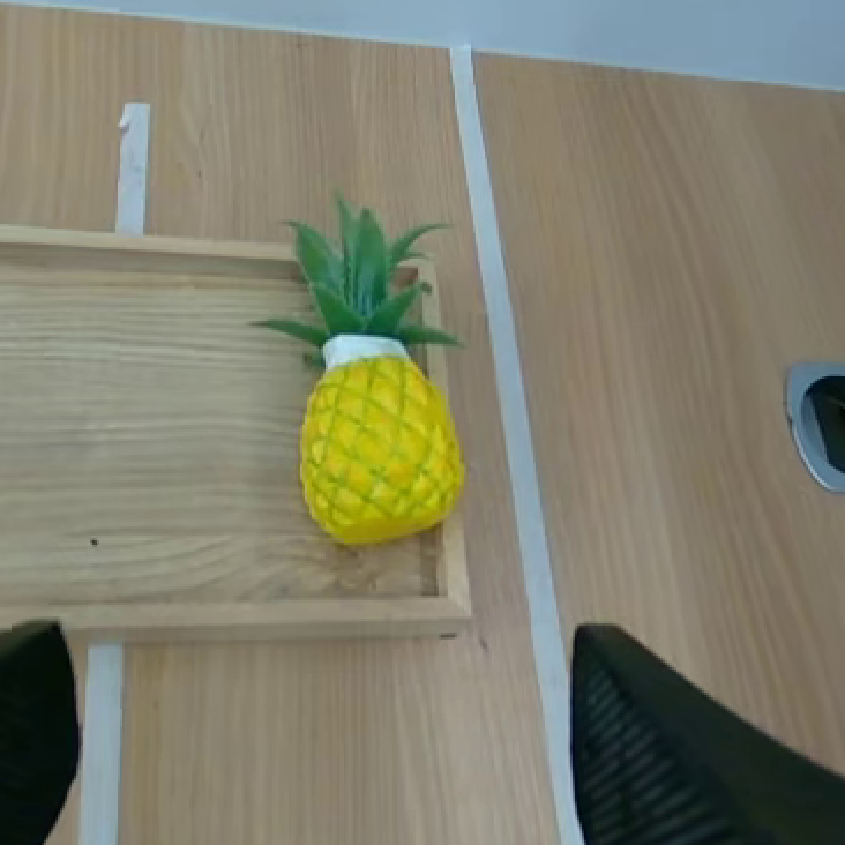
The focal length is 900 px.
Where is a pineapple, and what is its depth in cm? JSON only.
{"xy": [379, 442], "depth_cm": 30.0}
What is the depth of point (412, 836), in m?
0.31
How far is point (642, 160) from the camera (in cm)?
47.4
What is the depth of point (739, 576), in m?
0.38
